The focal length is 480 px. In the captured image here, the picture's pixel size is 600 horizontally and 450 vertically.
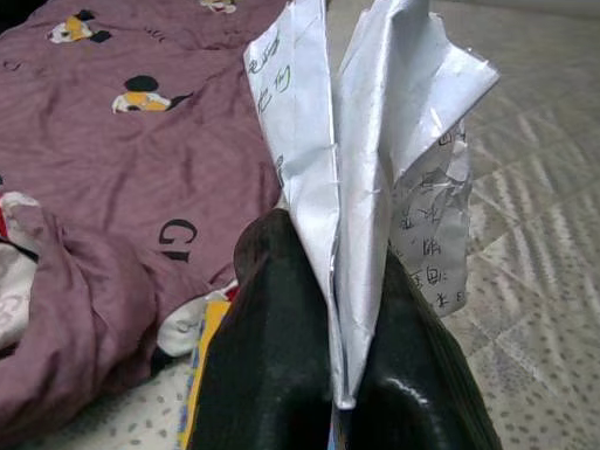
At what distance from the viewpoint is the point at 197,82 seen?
821 mm

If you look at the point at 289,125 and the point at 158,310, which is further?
the point at 158,310

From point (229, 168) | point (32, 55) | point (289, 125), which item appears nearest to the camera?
point (289, 125)

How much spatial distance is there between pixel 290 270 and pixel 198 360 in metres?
0.409

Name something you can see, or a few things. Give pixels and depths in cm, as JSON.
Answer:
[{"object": "crumpled white paper", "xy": [377, 136], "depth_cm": 6.8}]

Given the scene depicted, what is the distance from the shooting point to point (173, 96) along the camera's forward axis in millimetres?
784

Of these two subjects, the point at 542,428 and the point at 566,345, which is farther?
the point at 566,345

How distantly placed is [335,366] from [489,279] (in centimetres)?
56.6

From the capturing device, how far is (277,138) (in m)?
0.086

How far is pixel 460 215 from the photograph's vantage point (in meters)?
0.132

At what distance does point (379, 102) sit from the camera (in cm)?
7.1

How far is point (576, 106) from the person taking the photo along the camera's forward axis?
0.928 meters

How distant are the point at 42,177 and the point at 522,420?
60.9 centimetres

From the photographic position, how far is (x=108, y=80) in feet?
2.653

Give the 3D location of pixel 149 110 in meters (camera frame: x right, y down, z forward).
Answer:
(-0.242, -0.183, 0.748)

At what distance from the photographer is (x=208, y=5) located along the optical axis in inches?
41.85

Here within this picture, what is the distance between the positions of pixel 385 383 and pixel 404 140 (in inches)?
1.63

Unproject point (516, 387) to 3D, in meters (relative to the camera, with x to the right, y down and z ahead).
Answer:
(0.210, 0.158, 0.478)
